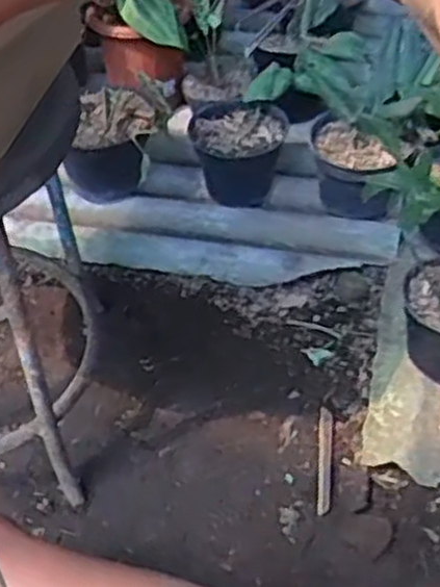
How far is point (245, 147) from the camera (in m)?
1.039
